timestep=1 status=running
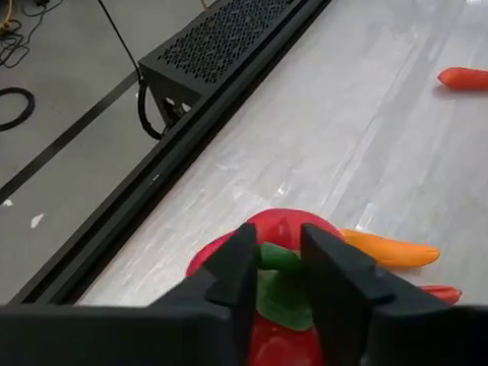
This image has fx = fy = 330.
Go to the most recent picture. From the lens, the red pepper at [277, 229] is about 4.7 inches away.
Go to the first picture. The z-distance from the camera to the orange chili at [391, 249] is 6.8 inches.
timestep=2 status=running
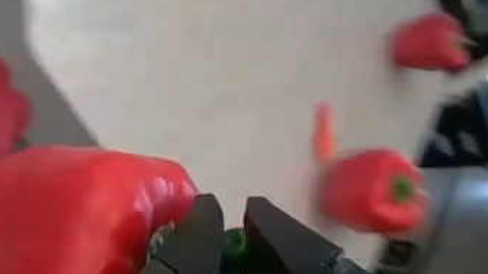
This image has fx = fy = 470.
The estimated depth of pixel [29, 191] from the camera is 3.7 inches.
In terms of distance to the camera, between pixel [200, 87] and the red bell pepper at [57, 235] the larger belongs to pixel [200, 87].
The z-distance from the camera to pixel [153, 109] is 13.0 inches.
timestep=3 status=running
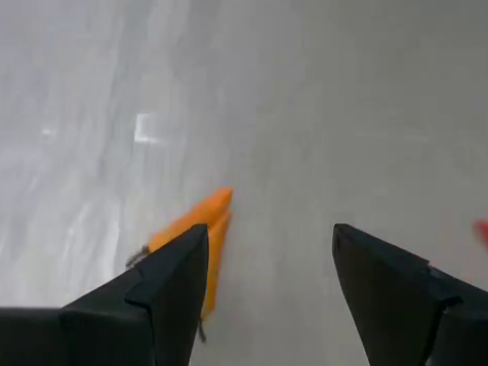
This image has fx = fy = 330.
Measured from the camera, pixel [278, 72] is 9.3 inches away.
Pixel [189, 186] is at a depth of 7.6 inches.
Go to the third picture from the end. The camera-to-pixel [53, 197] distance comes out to 50.3 inches.
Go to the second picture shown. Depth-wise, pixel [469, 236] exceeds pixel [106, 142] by 109.5 inches.
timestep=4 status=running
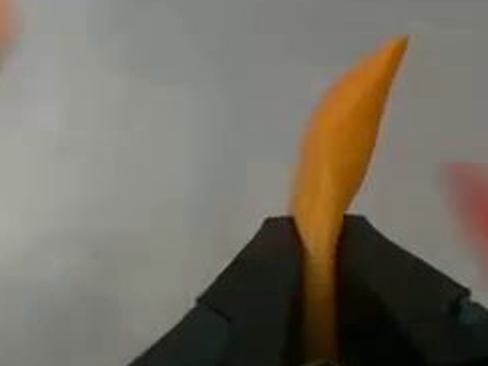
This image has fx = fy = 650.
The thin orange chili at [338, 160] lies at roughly 4.1 inches from the camera.
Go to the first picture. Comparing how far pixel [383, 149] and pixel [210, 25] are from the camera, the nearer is pixel [383, 149].
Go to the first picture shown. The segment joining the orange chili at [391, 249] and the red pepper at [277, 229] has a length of 3.5 inches.
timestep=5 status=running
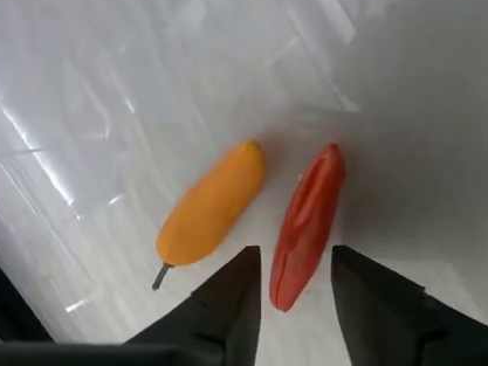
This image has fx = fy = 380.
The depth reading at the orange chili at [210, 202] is 4.5 inches.
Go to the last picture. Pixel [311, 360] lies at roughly 5.1 inches from the camera.
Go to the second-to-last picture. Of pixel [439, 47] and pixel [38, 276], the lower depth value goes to pixel [38, 276].
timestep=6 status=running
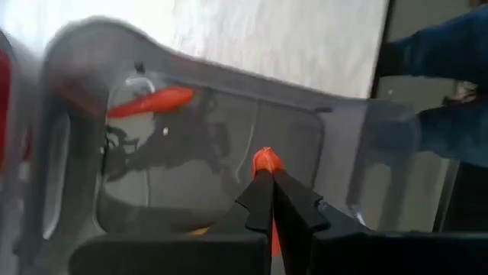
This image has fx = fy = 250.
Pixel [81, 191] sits 6.7 inches from the camera.
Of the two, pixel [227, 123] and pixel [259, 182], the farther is pixel [227, 123].
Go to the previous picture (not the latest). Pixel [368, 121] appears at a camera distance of 3.8 inches.
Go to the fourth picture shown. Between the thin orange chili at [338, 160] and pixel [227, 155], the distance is 5.0 inches.
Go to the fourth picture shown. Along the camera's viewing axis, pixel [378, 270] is 3.3 inches out.
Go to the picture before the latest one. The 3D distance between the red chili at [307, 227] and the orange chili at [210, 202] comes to 1.2 inches.
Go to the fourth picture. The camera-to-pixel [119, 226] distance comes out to 8.4 inches.
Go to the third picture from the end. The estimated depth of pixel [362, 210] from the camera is 9.6 inches.
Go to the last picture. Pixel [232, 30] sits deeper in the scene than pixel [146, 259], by 6.3 inches.
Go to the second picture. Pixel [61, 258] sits 3.2 inches from the camera.
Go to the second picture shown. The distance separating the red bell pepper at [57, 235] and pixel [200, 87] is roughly 11.4 inches.
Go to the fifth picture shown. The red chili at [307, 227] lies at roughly 3.9 inches from the camera.
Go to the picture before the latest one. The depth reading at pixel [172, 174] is 5.1 inches.
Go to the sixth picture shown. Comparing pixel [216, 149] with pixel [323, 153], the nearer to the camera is pixel [216, 149].
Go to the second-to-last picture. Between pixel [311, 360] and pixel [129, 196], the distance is 3.5 inches.
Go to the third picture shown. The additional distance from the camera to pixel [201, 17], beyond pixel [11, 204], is 2.8 inches.
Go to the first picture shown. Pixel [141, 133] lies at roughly 55.4 inches from the camera.
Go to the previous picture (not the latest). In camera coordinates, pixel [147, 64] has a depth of 4.7 inches.
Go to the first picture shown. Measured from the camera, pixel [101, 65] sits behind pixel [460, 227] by 60.8 inches.
